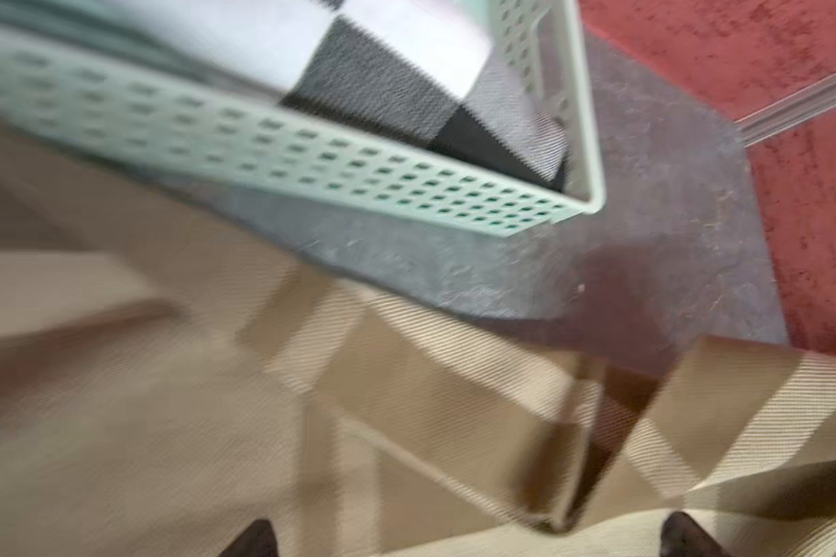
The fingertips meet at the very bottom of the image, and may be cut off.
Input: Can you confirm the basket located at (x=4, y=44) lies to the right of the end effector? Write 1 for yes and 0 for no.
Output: 0
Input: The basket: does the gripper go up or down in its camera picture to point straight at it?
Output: Up.
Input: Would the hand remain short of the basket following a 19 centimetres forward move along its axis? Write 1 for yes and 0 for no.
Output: 0
